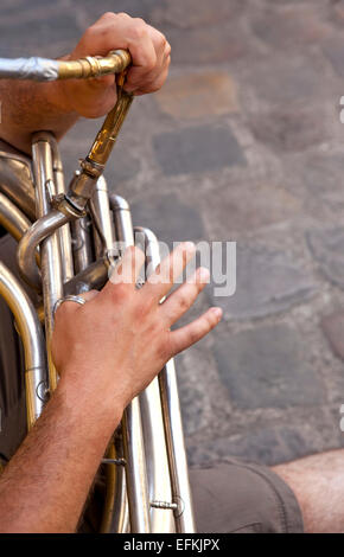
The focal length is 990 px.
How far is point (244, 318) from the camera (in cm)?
160.4
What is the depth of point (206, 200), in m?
1.800
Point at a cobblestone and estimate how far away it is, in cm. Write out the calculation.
Position in the image: (267, 369)
Endpoints: (214, 349), (323, 390)
Apparent span = sqrt((323 - 214)^2 + (390 - 349)^2) = 116 px
Physical span ≈ 18.0 cm
Distance from the camera = focal length * physical span / apparent span = 990 * 18.0 / 116 = 153.6 cm
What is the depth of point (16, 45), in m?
2.171
